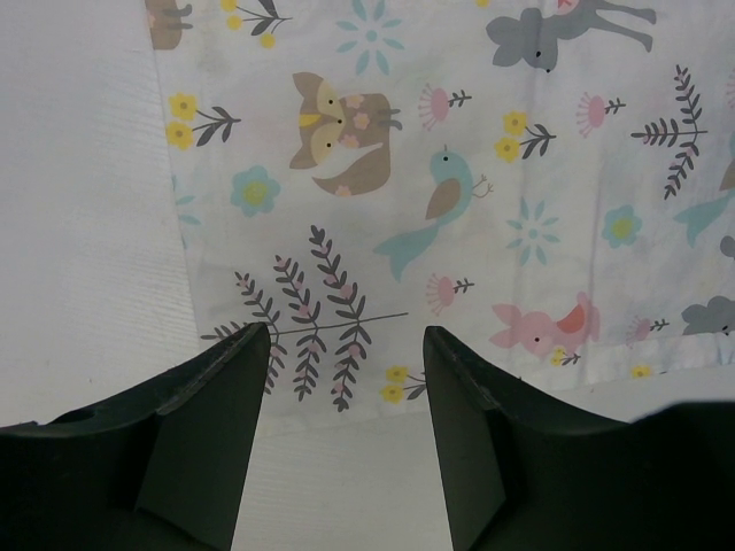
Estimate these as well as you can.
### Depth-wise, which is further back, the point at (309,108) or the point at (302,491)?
The point at (302,491)

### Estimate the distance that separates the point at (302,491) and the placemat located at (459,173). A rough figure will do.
218 mm

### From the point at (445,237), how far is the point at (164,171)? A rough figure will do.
158 mm

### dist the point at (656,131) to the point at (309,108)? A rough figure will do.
209 mm

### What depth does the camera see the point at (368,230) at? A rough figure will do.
256 mm

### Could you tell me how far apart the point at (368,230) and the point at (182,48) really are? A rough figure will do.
134 mm

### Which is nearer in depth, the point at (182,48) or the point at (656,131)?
The point at (182,48)

